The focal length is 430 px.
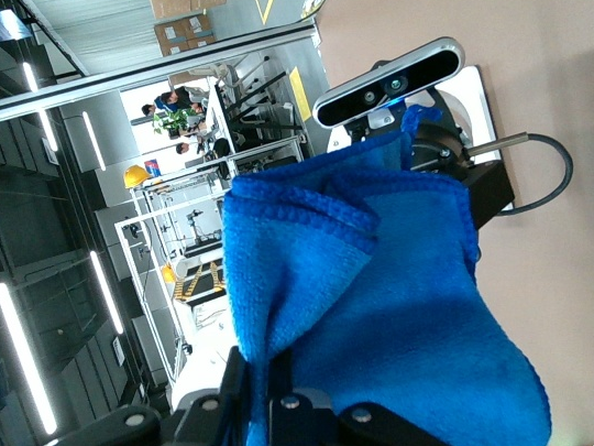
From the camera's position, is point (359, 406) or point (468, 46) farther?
point (468, 46)

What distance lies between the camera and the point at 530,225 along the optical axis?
2.157 feet

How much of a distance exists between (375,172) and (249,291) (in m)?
0.069

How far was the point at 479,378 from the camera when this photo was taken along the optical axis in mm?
161

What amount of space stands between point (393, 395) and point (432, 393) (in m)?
0.015

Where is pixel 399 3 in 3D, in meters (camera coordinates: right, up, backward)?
(0.194, 0.413, -0.793)

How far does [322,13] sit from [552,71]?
2.472 feet

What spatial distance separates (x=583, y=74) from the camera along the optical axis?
49.7 cm

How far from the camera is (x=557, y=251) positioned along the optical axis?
62.4 centimetres

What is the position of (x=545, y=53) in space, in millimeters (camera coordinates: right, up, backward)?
(314, 215, -536)

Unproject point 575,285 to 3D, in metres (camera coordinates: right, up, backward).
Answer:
(0.397, -0.089, -0.611)

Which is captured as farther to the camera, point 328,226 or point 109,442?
point 328,226

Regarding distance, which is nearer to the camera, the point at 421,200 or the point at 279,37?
the point at 421,200

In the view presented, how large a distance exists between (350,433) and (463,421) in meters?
0.074

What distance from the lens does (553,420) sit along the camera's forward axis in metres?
0.751

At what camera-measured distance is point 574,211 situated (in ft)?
1.883

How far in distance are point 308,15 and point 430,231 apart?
46.84 inches

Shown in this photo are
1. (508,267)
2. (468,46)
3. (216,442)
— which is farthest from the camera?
(508,267)

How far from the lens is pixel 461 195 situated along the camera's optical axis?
17.7cm

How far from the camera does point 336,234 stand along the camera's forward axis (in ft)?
0.476

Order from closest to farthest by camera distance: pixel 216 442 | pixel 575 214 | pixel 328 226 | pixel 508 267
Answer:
1. pixel 216 442
2. pixel 328 226
3. pixel 575 214
4. pixel 508 267

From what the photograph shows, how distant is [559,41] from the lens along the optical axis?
513mm

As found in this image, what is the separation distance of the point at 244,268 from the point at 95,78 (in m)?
1.215
